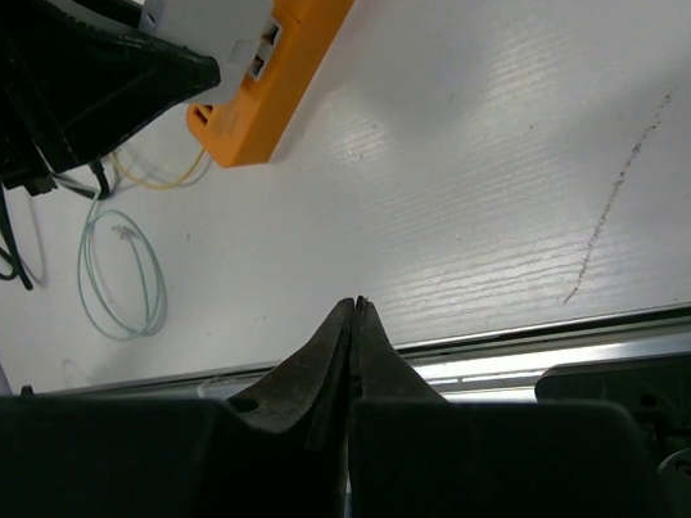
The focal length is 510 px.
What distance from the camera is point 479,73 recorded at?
0.750 ft

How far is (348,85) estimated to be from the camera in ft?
0.899

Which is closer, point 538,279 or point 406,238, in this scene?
point 538,279

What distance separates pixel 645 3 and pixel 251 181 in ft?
0.791

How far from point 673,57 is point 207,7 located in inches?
7.39

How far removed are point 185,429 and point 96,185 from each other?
0.485 m

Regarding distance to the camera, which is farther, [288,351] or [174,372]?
[174,372]

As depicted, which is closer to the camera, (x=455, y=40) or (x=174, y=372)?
(x=455, y=40)

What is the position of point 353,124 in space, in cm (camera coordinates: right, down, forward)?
(0.5, -7.5, 27.9)

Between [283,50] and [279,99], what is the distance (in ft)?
0.103

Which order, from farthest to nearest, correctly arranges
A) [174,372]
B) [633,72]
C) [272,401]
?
[174,372], [633,72], [272,401]

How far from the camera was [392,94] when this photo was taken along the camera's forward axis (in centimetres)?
25.9

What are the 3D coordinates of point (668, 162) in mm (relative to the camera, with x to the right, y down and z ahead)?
(129, -38, 192)

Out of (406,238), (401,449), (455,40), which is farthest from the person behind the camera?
(406,238)

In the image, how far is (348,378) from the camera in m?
0.091

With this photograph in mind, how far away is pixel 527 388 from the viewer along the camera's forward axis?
0.256 m

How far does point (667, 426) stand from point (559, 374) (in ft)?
0.158

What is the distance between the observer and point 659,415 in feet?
0.690

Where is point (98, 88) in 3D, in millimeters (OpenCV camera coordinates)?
(-98, -68, 204)

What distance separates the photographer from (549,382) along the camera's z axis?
238mm

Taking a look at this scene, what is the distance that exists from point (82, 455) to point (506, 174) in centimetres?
22.7

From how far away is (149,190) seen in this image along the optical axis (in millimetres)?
416

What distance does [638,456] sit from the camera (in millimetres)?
31
